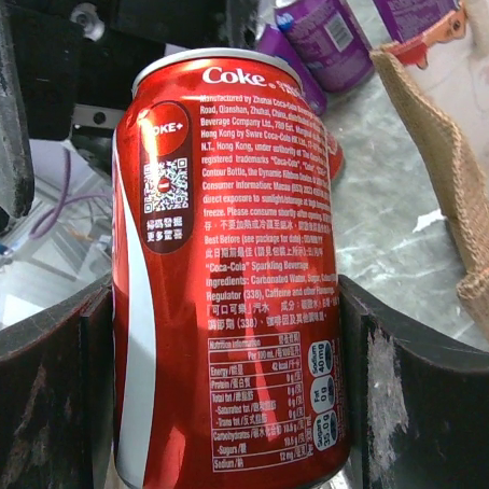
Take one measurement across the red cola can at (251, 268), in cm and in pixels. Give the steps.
Actual size: about 5.8 cm
Edges: (113, 270), (335, 267)
Size in pixels = sqrt((335 - 113)^2 + (270 - 267)^2) = 222 px
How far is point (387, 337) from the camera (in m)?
0.09
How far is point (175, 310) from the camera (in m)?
0.09
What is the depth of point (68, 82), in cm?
17.3
